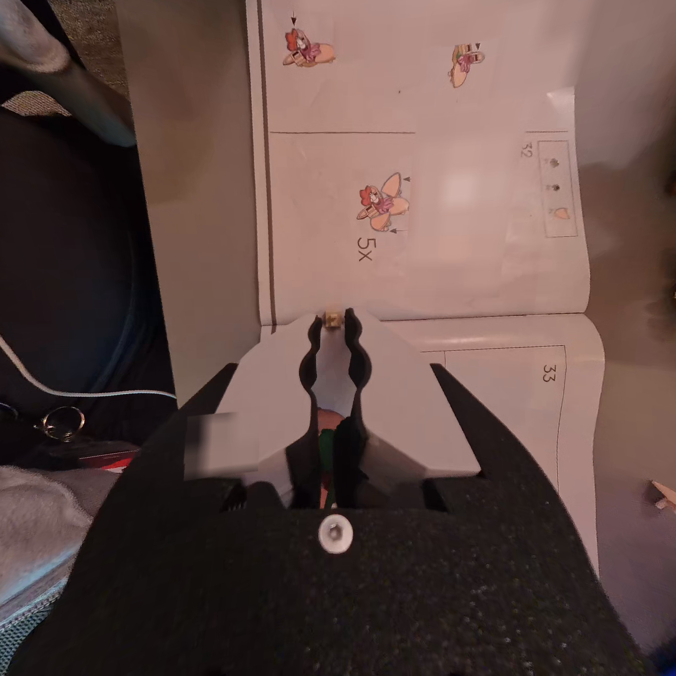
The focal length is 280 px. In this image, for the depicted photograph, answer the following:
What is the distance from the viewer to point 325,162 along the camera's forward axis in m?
0.15

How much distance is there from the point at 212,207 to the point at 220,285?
1.60 inches

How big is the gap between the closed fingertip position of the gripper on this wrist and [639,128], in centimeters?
20.4

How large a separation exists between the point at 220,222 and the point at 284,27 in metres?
0.11

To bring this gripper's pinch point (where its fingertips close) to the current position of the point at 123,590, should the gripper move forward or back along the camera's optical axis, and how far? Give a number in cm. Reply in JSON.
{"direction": "back", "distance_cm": 10.0}

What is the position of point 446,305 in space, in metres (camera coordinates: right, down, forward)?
(0.058, -0.018, 0.153)

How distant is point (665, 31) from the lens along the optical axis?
0.532 ft

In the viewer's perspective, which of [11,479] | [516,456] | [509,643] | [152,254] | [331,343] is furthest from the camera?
[152,254]

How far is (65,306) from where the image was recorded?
7.68 inches

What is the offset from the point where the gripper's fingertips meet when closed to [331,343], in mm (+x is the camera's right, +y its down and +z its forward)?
(-2, 13, 6)

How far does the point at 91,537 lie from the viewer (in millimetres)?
52

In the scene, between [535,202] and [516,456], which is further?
[535,202]

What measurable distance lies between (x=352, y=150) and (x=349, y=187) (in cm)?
2.0

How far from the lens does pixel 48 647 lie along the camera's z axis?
1.59 inches

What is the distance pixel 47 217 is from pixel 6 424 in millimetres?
145

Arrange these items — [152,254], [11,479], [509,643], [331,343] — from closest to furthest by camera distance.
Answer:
[509,643] < [331,343] < [11,479] < [152,254]

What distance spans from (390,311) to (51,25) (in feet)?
1.32

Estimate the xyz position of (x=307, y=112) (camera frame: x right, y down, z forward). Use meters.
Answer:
(-0.016, -0.120, 0.151)

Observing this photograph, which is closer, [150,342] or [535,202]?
[535,202]

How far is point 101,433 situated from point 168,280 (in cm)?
19.0

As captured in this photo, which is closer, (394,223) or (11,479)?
(394,223)

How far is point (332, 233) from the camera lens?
0.15 m

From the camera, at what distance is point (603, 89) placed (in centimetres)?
16.0

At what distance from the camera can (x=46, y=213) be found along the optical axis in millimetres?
191

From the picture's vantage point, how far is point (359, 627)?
0.04 meters

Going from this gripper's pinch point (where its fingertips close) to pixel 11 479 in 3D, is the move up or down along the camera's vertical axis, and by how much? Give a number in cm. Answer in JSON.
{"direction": "down", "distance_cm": 10.1}

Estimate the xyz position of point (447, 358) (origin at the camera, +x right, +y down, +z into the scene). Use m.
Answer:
(0.058, 0.011, 0.152)
